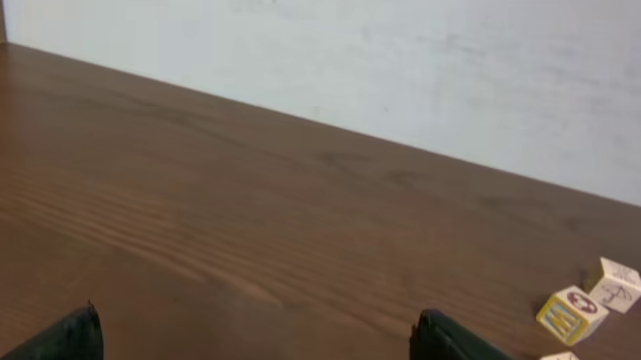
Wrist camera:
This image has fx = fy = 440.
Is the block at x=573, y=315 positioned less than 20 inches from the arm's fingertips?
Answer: Yes.
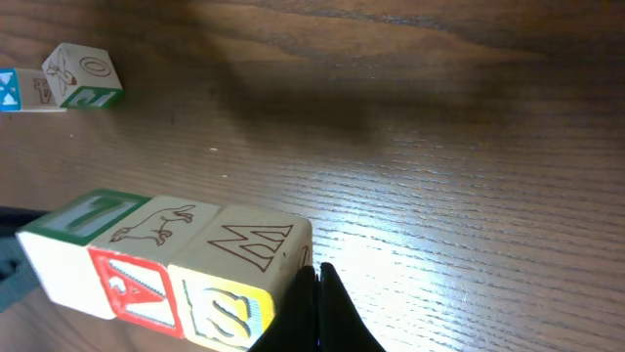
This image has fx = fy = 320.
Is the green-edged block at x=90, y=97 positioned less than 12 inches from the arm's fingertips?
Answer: Yes.
